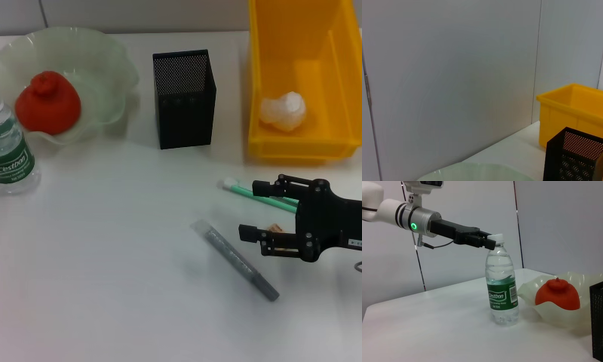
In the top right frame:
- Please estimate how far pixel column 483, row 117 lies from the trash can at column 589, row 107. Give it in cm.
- Approx. 25 cm.
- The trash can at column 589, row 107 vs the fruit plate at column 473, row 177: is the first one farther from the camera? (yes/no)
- Yes.
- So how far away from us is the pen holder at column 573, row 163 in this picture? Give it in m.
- Approx. 0.37 m.
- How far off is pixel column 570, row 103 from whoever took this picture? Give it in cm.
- Approx. 64 cm.
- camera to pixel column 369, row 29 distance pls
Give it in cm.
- Approx. 36 cm.
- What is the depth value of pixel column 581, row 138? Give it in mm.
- Approx. 432 mm.
